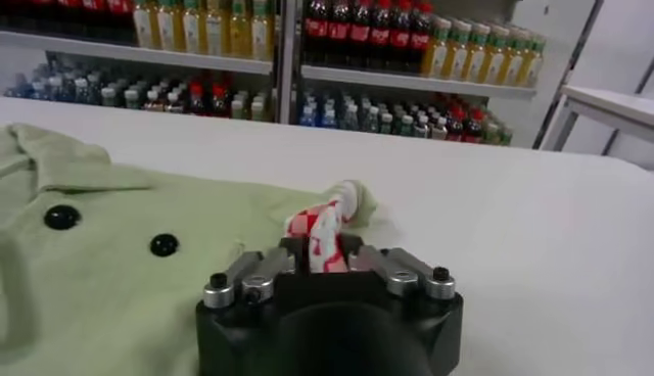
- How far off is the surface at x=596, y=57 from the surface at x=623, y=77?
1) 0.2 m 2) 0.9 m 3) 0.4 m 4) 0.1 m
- 1
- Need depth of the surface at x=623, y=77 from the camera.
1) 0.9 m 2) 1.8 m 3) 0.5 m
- 2
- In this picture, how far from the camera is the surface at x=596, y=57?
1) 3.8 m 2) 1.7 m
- 2
